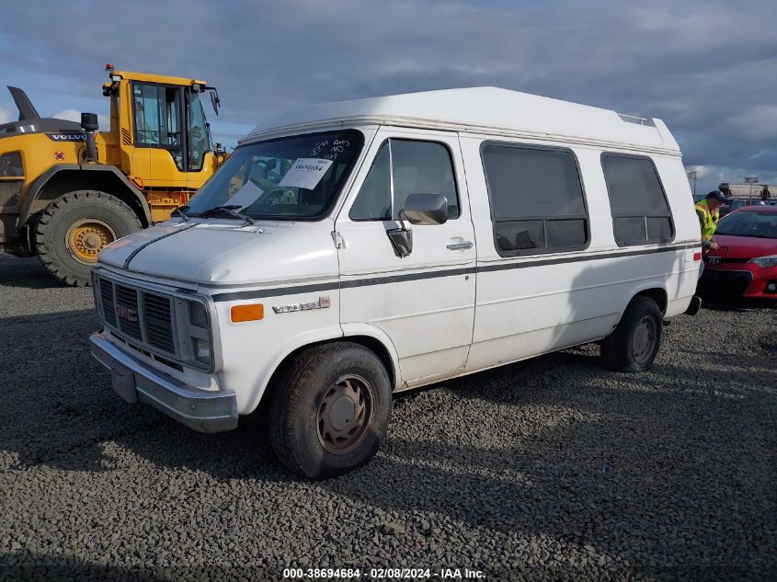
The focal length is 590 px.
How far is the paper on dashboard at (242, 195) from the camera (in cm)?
410.2
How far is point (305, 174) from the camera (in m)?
3.84
